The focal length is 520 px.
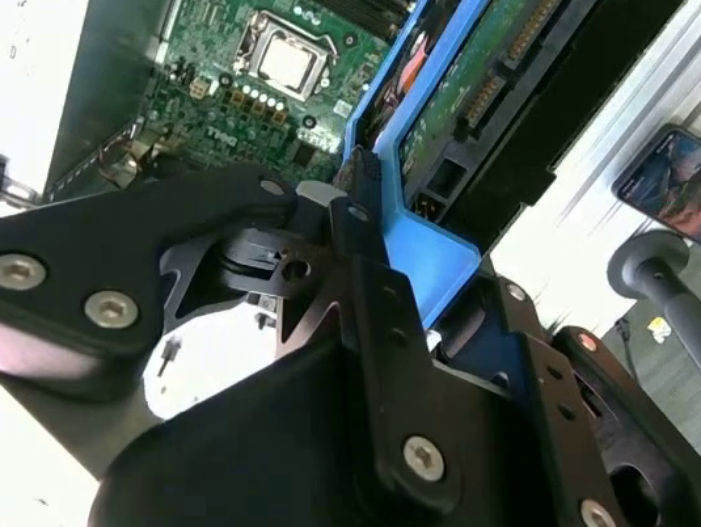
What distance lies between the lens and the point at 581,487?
0.232ft

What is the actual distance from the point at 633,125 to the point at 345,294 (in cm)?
44.9

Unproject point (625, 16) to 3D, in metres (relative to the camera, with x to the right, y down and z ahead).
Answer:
(0.054, -0.049, 0.097)

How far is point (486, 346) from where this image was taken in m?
0.11

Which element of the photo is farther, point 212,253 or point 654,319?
point 654,319

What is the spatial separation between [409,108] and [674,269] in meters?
0.47

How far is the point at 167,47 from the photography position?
405 millimetres

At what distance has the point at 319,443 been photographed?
6.8 cm

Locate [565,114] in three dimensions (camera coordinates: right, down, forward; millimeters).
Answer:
(47, -32, 110)

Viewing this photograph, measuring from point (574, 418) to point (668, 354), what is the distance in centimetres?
195.8

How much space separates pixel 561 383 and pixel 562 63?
6.5 cm

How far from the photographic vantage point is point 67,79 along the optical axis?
0.28 metres

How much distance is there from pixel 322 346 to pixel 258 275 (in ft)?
0.10

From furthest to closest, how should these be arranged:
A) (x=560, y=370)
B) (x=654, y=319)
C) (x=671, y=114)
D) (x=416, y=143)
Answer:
(x=654, y=319)
(x=671, y=114)
(x=416, y=143)
(x=560, y=370)

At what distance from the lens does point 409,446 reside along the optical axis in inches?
2.57

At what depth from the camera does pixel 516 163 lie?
117 mm

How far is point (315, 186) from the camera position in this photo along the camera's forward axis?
4.93 inches

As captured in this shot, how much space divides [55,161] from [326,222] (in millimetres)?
271

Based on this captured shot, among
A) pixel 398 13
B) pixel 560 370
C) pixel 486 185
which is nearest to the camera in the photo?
pixel 560 370

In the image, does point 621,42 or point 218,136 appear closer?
point 621,42

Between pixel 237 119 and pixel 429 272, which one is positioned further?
pixel 237 119

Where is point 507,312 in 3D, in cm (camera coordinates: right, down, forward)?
(3.5, 1.1, 11.3)

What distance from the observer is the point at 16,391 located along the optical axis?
0.210 ft
